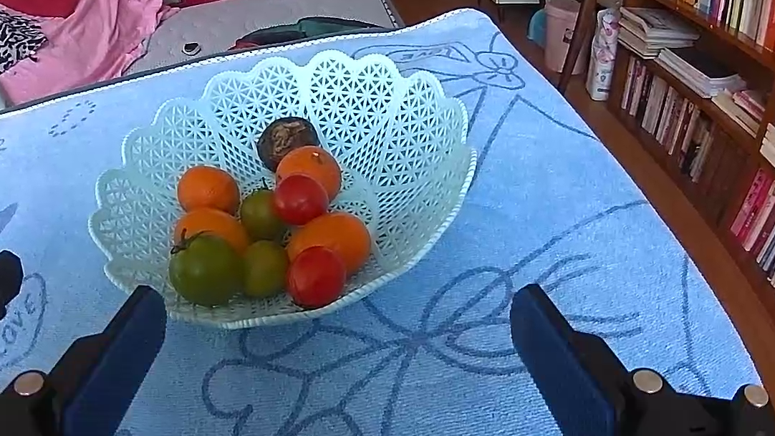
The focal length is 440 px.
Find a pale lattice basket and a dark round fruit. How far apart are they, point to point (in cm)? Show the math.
Pale lattice basket: at (396, 134), depth ≈ 28.5 cm
Dark round fruit: at (285, 134), depth ≈ 29.1 cm
Offset across the image ≈ 7.3 cm
Depth offset = 29.1 − 28.5 = 0.6 cm
Total distance = √(offset across the image² + depth offset²) = √(7.3² + 0.6²) = 7.3 cm
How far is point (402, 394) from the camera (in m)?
0.17
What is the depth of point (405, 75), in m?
0.39
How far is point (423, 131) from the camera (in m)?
0.27
